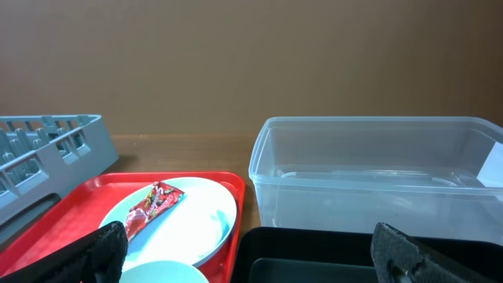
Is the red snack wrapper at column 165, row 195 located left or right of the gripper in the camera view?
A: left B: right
A
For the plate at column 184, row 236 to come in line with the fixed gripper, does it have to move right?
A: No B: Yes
B
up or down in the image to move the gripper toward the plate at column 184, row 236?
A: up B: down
B
